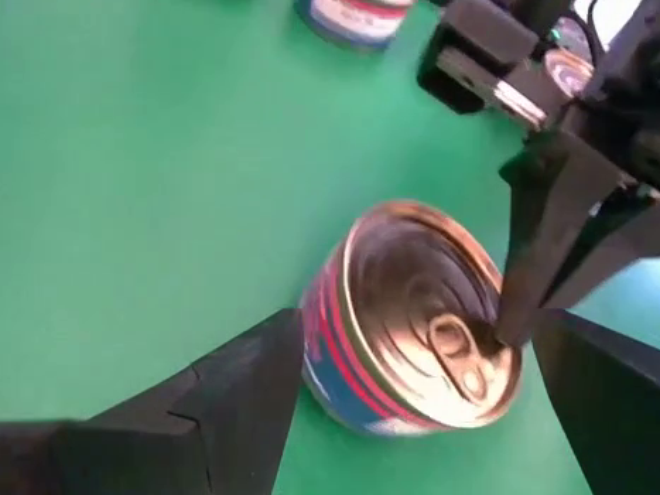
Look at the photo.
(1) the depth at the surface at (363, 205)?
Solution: ~25cm.
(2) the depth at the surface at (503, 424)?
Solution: ~20cm.
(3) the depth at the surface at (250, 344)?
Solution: ~9cm.
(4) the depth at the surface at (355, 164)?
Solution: ~27cm.
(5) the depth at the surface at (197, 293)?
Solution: ~19cm.
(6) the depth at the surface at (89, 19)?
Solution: ~26cm.
